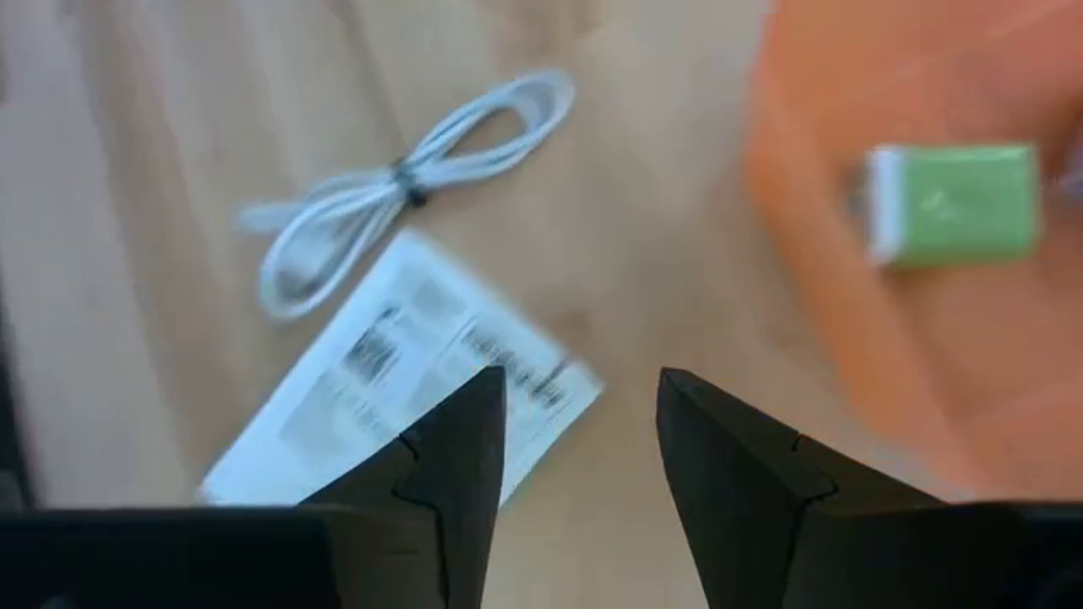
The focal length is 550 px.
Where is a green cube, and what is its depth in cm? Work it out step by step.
Position in the image: (948, 202)
Edges: (949, 147), (950, 263)
Span in pixels = √((950 − 949)² + (263 − 147)²) = 116 px
True span ≈ 3.1 cm
Distance from the camera = focal length × true span ÷ span in pixels = 550 × 3.1 ÷ 116 = 14.7 cm
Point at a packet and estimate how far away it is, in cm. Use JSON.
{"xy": [398, 406], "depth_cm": 17.8}
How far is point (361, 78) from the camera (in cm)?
21.2
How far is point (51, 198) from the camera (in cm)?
23.1
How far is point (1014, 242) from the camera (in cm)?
13.9
